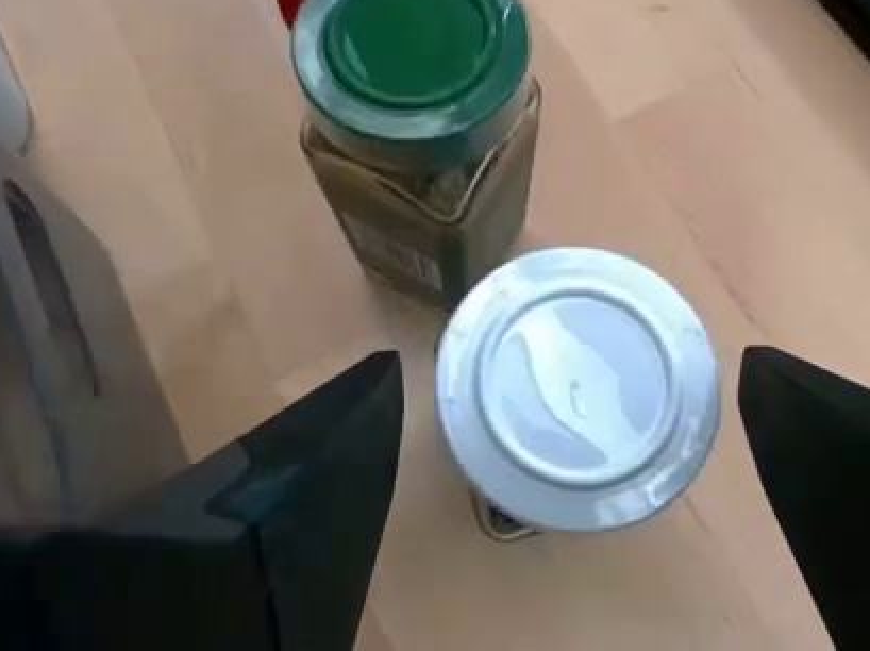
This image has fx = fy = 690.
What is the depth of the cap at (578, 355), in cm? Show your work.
Real size ≈ 4.7 cm
Edges: (578, 249), (578, 530)
Size in the image = 530 − 249 = 281 px
Depth = focal length × real size ÷ size in the image = 690 × 4.7 ÷ 281 = 11.5 cm
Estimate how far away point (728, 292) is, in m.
0.23
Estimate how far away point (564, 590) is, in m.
0.20
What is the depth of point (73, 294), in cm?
15.4
